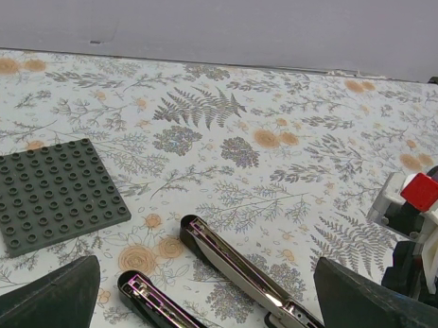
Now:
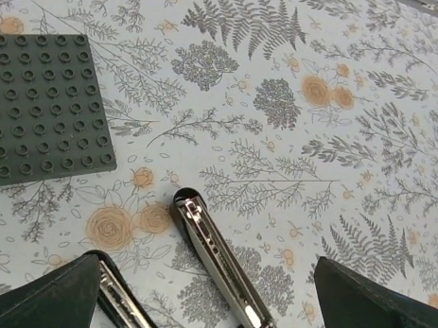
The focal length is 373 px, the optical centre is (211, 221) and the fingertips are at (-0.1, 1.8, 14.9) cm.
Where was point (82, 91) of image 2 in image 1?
[94, 171]
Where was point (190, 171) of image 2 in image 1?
[188, 209]
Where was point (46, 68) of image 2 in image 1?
[65, 162]
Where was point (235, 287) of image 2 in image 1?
[251, 280]
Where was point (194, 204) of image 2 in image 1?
[198, 224]
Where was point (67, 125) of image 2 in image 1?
[88, 194]
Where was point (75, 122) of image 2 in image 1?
[93, 191]
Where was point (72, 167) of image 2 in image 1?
[98, 221]
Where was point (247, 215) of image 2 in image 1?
[243, 231]
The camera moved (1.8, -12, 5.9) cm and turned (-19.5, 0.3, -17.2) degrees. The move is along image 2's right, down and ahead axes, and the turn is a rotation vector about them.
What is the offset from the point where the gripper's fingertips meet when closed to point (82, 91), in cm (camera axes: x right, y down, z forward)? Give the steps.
Match in image 1: (94, 171)
Lens distortion: small
With the camera's turn undone = (94, 171) rotated by (19.5, -0.3, 17.2) degrees = (120, -8)
Disparity in y = -8 - 91 = -99 px
Pixels from centre = -8 - 221 = -229 px
Depth = (focal length * move down - pixels from centre * move ahead) / disparity = (373 * (-12) - (-229) * 5.9) / (-99) = (-4476 - (-1351.1)) / (-99) = -3124.9 / (-99) = 31.6 cm
Right of the camera ≈ -11.0 cm
Down from the camera ≈ -11.2 cm
From the fingertips = (right, down, depth) - fingertips = (-11.0, -11.2, 31.6) - (-0.1, 1.8, 14.9) = (-10.9, -13.0, 16.7) cm
Is that point where the fingertips would close? no
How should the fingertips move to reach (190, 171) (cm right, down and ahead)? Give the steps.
Match in image 1: (188, 209)
Lens distortion: small
With the camera's turn undone = (188, 209) rotated by (19.5, -0.3, 17.2) degrees = (209, 70)
Disparity in y = 70 - 171 = -101 px
Pixels from centre = 70 - 221 = -151 px
Depth = (focal length * move down - pixels from centre * move ahead) / disparity = (373 * (-12) - (-151) * 5.9) / (-101) = (-4476 - (-890.9)) / (-101) = -3585.1 / (-101) = 35.5 cm
Right of the camera = (x - centre x) * depth / focal length = (190 - 211) * 35.5 / 373 = -2.0 cm
Down from the camera = (y - centre y) * depth / focal length = (171 - 221) * 35.5 / 373 = -4.8 cm
From the fingertips = (right, down, depth) - fingertips = (-2.0, -4.8, 35.5) - (-0.1, 1.8, 14.9) = (-1.9, -6.6, 20.6) cm
Is that point where the fingertips would close? no
